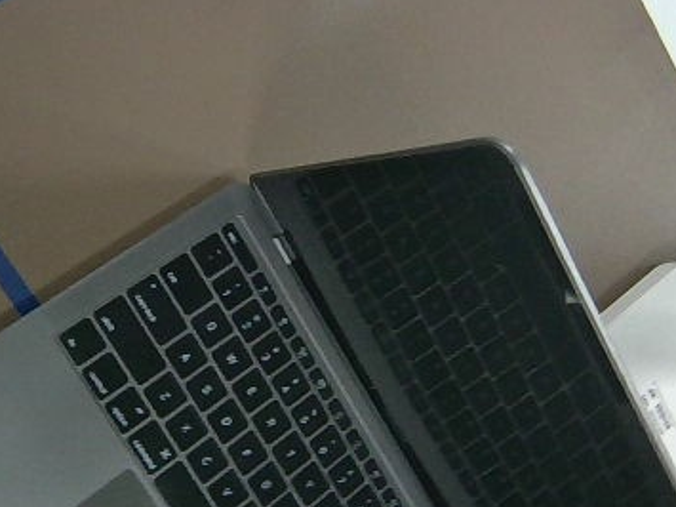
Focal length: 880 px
- what is distance of the spot at pixel (x=456, y=153) to the camera
[a] 123.5 centimetres [b] 12.5 centimetres [c] 57.5 centimetres [d] 26.8 centimetres
- d
- what is distance of the spot at pixel (x=566, y=422) to the camera
[a] 54.7 centimetres [b] 168.6 centimetres [c] 96.0 centimetres [d] 31.1 centimetres
- d
- what is distance of the spot at pixel (x=65, y=456) to the camera
[a] 25.6 centimetres [b] 39.4 centimetres [c] 60.6 centimetres
- b
- what is distance of the spot at pixel (x=288, y=307) to the camera
[a] 94.1 centimetres [b] 44.4 centimetres [c] 199.4 centimetres
- b
- what is distance of the spot at pixel (x=391, y=403) to the camera
[a] 44.6 centimetres [b] 10.3 centimetres [c] 21.5 centimetres
- a
- what is distance of the spot at pixel (x=463, y=288) to the camera
[a] 31.5 centimetres [b] 16.5 centimetres
- a
- Give me the range from the camera to the spot at pixel (x=265, y=88).
[a] 21.1 centimetres [b] 93.5 centimetres [c] 44.4 centimetres
- c
